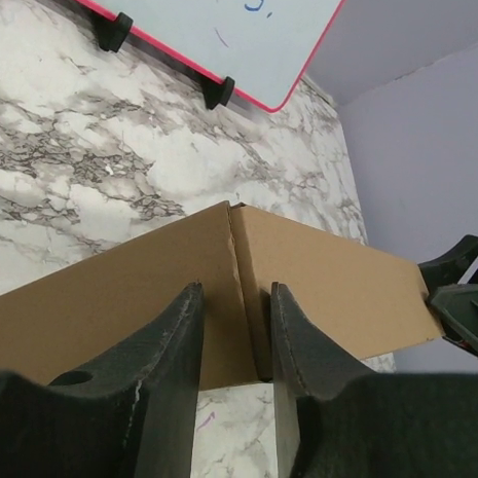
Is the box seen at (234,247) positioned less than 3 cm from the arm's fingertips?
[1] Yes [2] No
1

